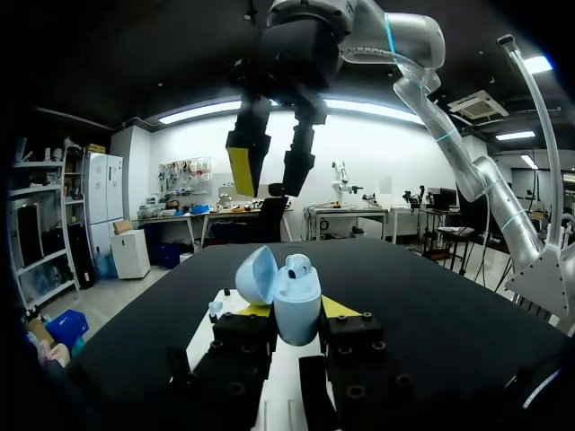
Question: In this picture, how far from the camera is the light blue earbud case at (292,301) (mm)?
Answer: 87 mm

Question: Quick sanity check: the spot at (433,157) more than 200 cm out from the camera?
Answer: yes

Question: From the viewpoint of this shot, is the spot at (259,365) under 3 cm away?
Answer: no

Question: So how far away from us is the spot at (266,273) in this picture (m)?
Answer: 0.105 m

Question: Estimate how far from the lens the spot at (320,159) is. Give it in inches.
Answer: 117.0 in

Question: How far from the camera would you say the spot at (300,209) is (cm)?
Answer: 304.0 cm

